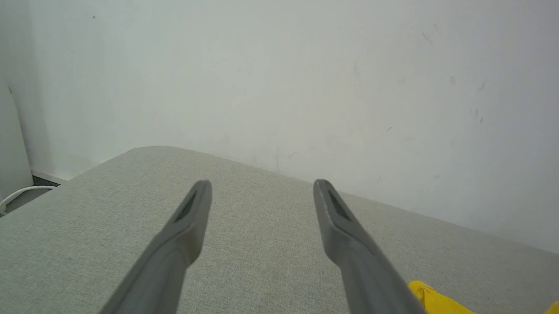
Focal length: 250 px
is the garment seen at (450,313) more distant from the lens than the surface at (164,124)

Nope.

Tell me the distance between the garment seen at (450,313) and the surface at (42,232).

About 0.434 m.

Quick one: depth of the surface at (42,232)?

About 0.271 m.

